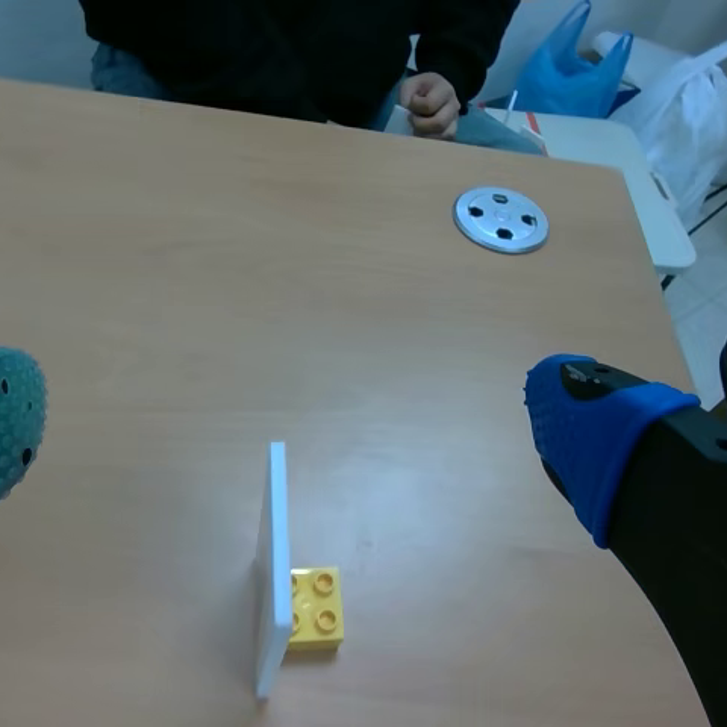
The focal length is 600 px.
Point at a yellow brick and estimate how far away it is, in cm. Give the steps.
Position in the image: (314, 608)
Edges: (315, 568), (315, 650)
Apparent size = 650 - 568 = 82 px
Physical size ≈ 3.6 cm
Depth = focal length * physical size / apparent size = 600 * 3.6 / 82 = 26.3 cm
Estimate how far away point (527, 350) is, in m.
0.408
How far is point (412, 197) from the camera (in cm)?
48.4
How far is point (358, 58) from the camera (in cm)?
70.3
